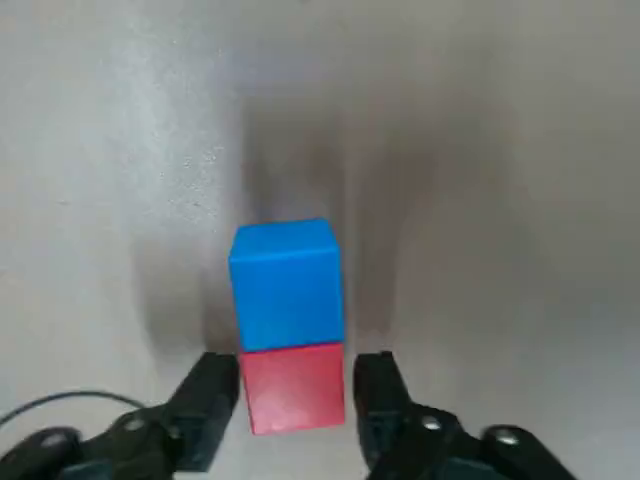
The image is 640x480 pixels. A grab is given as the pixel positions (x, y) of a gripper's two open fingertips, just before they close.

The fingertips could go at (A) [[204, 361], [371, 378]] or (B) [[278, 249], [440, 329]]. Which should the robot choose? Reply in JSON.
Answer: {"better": "A", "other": "finger_hits_object"}

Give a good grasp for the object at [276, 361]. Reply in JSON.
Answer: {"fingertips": [[216, 315], [362, 304]]}

